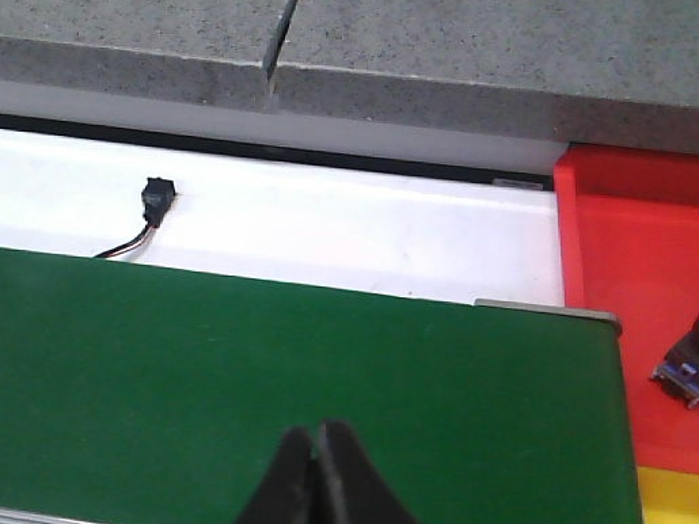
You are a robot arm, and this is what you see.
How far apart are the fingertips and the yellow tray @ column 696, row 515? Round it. 13 in
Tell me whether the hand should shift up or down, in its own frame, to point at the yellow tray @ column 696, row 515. down
